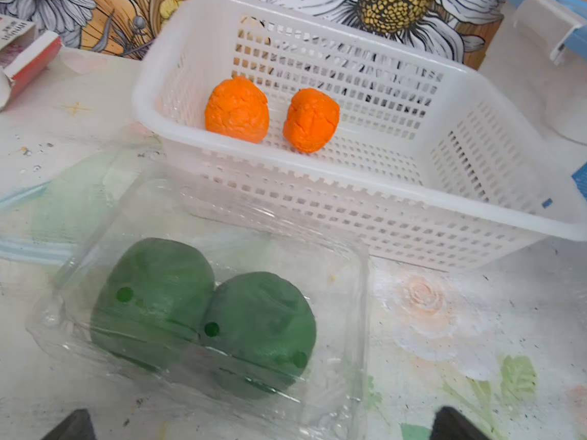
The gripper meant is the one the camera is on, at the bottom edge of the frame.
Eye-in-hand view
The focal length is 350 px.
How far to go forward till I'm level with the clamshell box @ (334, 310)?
Around 6.1 in to go.
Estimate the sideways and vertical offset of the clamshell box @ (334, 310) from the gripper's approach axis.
Move the gripper 2.1 in to the right and 3.3 in down.
